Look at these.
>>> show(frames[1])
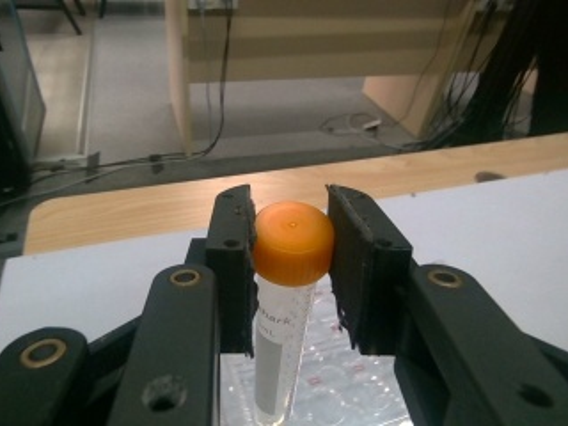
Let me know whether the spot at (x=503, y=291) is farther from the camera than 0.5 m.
No
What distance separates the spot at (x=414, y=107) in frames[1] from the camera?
1.98 m
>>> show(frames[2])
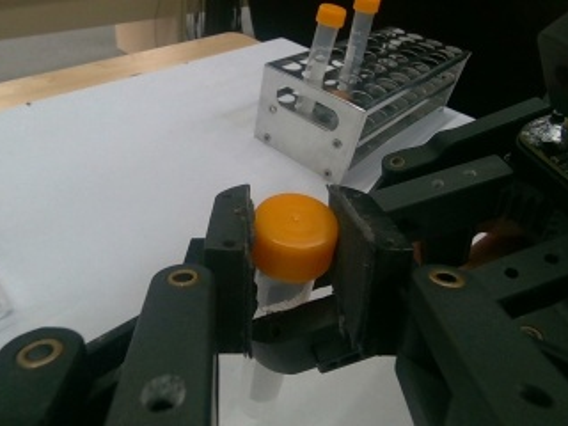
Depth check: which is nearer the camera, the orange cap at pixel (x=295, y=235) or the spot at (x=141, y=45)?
The orange cap at pixel (x=295, y=235)
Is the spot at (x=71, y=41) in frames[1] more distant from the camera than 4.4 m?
No
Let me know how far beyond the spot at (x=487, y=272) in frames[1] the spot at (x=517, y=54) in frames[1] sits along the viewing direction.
1.01 m
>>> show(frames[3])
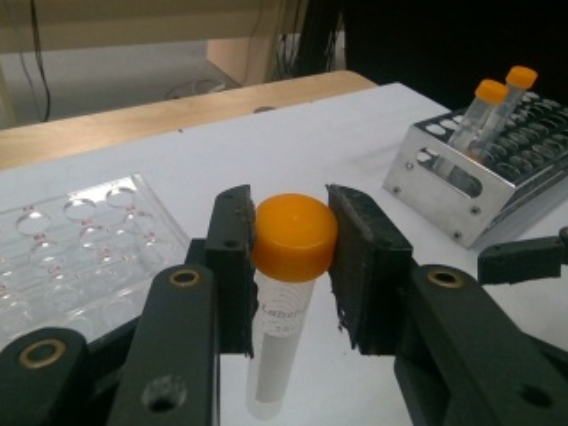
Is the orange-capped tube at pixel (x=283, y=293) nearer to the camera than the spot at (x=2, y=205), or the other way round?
The orange-capped tube at pixel (x=283, y=293)
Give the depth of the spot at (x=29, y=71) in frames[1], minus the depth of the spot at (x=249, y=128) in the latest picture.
1.02 m
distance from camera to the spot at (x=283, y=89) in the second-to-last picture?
0.34 m
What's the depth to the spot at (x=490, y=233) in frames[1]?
0.40 m
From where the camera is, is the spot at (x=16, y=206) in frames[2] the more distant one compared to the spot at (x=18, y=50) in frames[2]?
No
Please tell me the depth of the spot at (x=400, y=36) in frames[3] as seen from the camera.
1.28 m
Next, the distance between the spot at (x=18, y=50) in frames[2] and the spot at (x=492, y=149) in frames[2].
2.46 m
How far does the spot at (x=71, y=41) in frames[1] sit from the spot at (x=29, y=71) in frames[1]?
1.37 m
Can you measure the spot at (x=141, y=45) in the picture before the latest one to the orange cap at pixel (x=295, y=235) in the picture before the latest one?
2.17 m
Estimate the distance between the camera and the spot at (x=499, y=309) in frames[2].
0.06 m
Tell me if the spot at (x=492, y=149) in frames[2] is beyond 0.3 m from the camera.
No
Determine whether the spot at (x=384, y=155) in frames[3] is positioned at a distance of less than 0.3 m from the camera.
No
